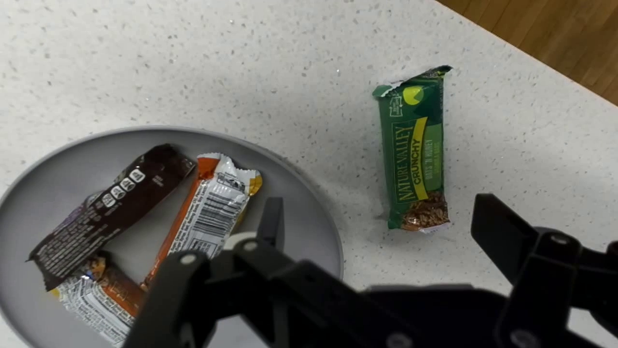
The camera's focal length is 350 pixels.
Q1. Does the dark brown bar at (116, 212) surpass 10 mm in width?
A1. Yes.

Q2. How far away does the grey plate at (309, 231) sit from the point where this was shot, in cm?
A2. 28.7 cm.

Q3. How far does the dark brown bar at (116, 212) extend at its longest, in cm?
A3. 12.6 cm.

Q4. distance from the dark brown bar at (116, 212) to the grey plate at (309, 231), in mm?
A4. 140 mm.

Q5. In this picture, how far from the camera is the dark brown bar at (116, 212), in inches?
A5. 9.1 in.

